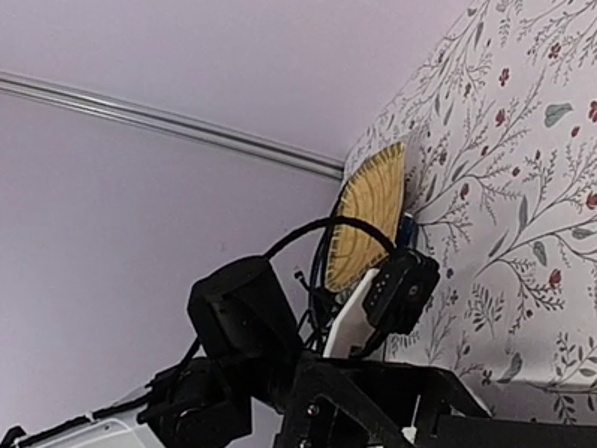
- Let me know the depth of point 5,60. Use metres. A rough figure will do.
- ~0.80 metres
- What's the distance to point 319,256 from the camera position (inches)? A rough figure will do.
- ~32 inches
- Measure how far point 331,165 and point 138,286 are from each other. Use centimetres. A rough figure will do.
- ~42 centimetres
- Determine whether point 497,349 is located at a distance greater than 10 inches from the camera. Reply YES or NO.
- YES
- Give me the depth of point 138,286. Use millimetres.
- ~833 millimetres
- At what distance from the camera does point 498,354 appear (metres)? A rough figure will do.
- ~0.33 metres
